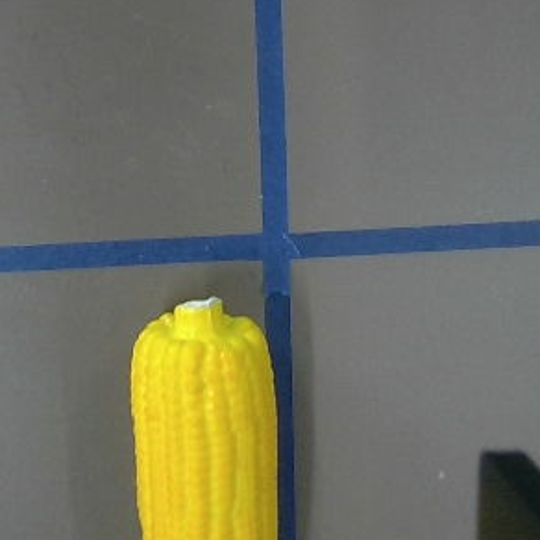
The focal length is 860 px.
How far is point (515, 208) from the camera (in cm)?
32.5
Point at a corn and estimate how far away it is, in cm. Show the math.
Position in the image: (204, 396)
Opposite edges: (135, 455), (275, 452)
Span in pixels = √((275 − 135)² + (455 − 452)²) = 140 px
True span ≈ 4.9 cm
Depth = focal length × true span ÷ span in pixels = 860 × 4.9 ÷ 140 = 30.1 cm
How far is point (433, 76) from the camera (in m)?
0.319
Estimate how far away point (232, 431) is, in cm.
28.5
